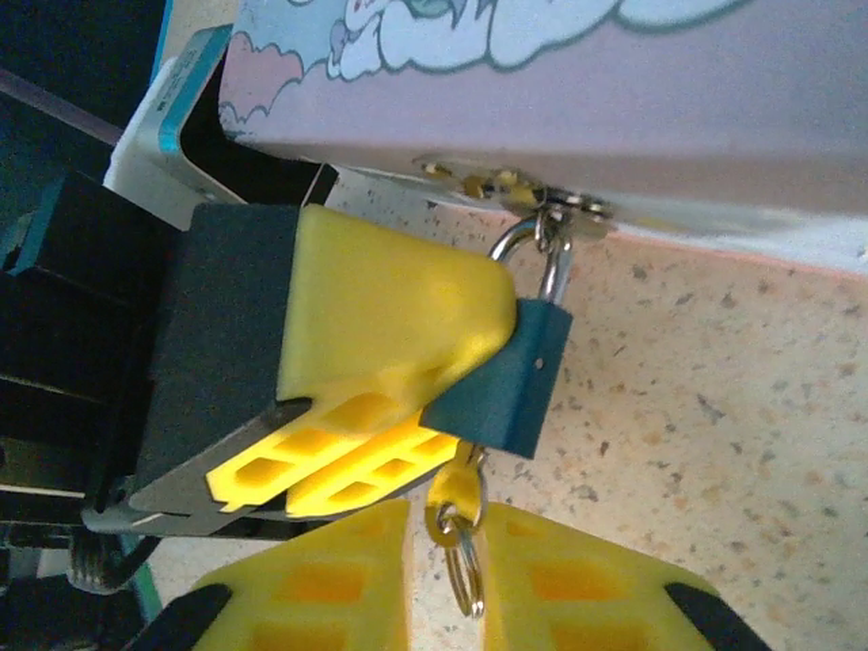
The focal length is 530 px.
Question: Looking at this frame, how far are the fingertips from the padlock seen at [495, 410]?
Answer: 2.6 centimeters

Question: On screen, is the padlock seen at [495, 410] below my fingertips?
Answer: no

